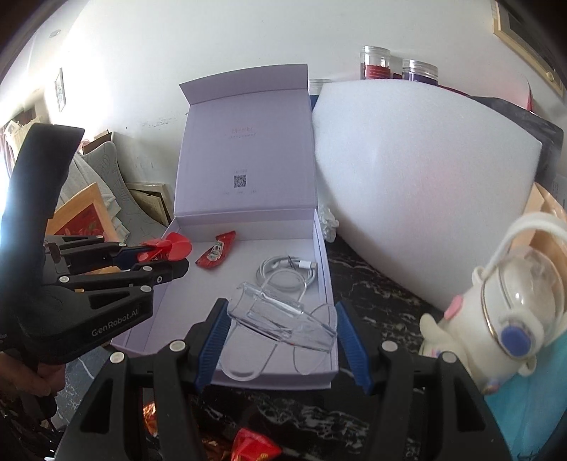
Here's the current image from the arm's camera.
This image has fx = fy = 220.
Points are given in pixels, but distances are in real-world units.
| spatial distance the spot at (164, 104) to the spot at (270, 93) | 18.9 inches |
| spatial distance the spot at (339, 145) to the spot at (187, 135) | 10.1 inches |
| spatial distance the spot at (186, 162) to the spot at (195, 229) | 4.5 inches |
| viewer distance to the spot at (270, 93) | 12.3 inches |
